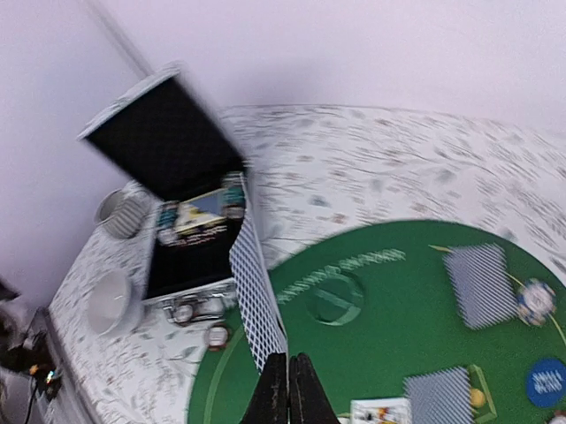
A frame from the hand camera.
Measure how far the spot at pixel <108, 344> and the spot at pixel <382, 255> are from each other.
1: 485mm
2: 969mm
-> 1
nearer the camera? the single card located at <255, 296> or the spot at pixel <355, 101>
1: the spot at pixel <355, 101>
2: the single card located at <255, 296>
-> 2
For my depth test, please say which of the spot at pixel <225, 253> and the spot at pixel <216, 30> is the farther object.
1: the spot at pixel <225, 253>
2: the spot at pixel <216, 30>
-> 2
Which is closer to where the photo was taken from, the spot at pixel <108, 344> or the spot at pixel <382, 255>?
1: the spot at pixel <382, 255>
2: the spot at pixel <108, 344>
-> 1
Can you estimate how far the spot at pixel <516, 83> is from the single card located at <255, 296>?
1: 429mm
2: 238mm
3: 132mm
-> 1
